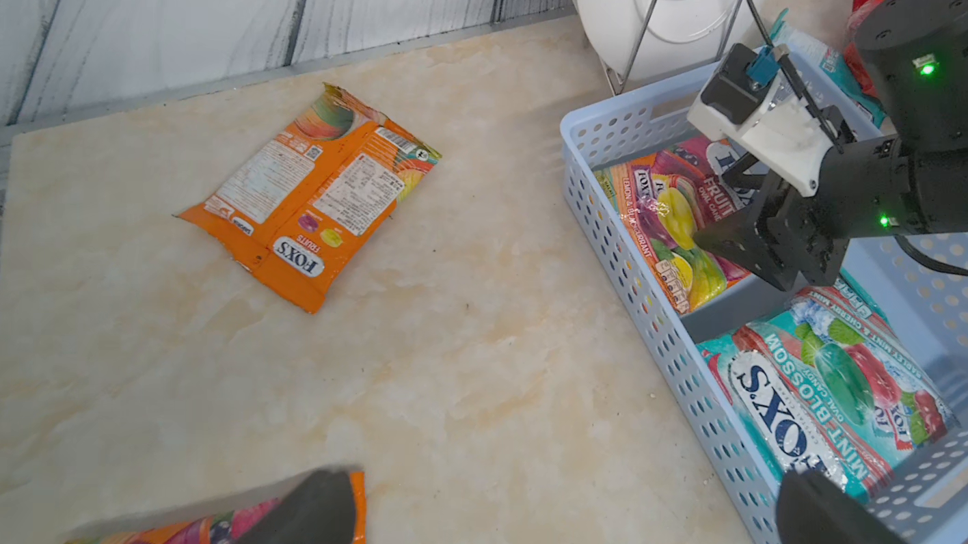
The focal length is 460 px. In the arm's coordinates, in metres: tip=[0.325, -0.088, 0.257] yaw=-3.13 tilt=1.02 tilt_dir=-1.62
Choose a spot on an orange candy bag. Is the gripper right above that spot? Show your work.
Orange candy bag: at (310, 196)
Where the gripper would land: (515, 506)
Gap right in the image: about -0.175 m
Gap up in the image: about 0.202 m
Image right, in the arm's axes = (cos(yaw), sin(yaw)) = (cos(-3.13), sin(-3.13)) = (-1.000, -0.012)
Image up, in the arm's axes = (-sin(yaw), cos(yaw)) = (0.012, -1.000)
Move = gap right * image right + gap up * image up = -0.175 * (-1.000, -0.012) + 0.202 * (0.012, -1.000) = (0.177, -0.200) m
New position = tip + move = (0.325, -0.088) + (0.177, -0.200) = (0.502, -0.288) m
Distance to move = sqrt(0.177^2 + (-0.200)^2) = 0.267 m
Lined up (within 0.02 m)? 0.267 >= 0.02, so no
